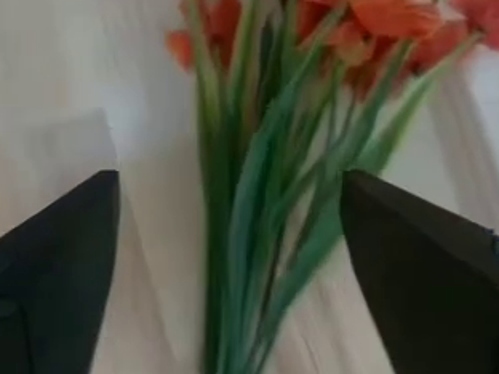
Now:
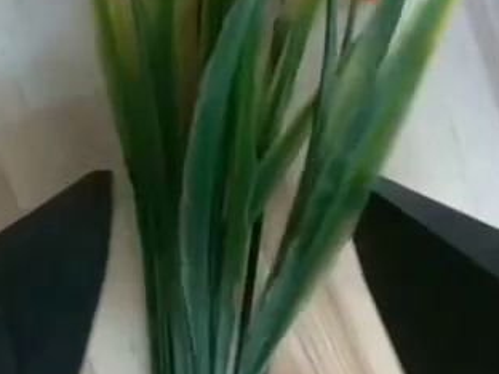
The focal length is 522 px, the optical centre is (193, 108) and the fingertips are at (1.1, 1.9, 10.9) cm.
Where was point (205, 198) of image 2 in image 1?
[246, 215]
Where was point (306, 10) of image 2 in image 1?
[319, 109]
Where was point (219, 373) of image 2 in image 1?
[245, 331]
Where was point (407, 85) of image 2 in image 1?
[380, 161]
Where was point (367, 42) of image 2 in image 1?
[356, 130]
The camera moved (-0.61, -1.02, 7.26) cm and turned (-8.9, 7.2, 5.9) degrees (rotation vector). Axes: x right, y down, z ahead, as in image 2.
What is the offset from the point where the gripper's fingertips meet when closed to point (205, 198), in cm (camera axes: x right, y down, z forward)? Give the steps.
Match in image 1: (246, 215)
Lens distortion: small
Corrected for the turn = (246, 215) rotated by (8.9, -7.2, -5.9) degrees = (186, 130)
Parallax in y = 130 - 198 = -68 px
Pixels from centre = 130 - 108 = 22 px
Depth = (focal length * move down - pixels from centre * move ahead) / parallax = (522 * (-1.02) - 22 * 7.26) / (-68) = (-532.44 - 159.72) / (-68) = -692.16 / (-68) = 10.2 cm
Right of the camera = (x - centre x) * depth / focal length = (205 - 193) * 10.2 / 522 = 0.2 cm
Down from the camera = (y - centre y) * depth / focal length = (198 - 108) * 10.2 / 522 = 1.8 cm
Offset = (right, down, depth) - fingertips = (0.2, 1.8, 10.2) - (1.1, 1.9, 10.9) = (-0.9, -0.1, -0.7) cm
Between the fingers? yes
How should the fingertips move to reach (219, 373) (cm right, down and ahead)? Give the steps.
Match in image 1: (245, 331)
Lens distortion: small
Corrected for the turn = (245, 331) rotated by (8.9, -7.2, -5.9) degrees = (196, 237)
Parallax in y = 237 - 373 = -136 px
Pixels from centre = 237 - 108 = 129 px
Depth = (focal length * move down - pixels from centre * move ahead) / parallax = (522 * (-1.02) - 129 * 7.26) / (-136) = (-532.44 - 936.54) / (-136) = -1468.98 / (-136) = 10.8 cm
Right of the camera = (x - centre x) * depth / focal length = (219 - 193) * 10.8 / 522 = 0.5 cm
Down from the camera = (y - centre y) * depth / focal length = (373 - 108) * 10.8 / 522 = 5.5 cm
Offset = (right, down, depth) - fingertips = (0.5, 5.5, 10.8) - (1.1, 1.9, 10.9) = (-0.6, 3.6, -0.1) cm
Between the fingers? no
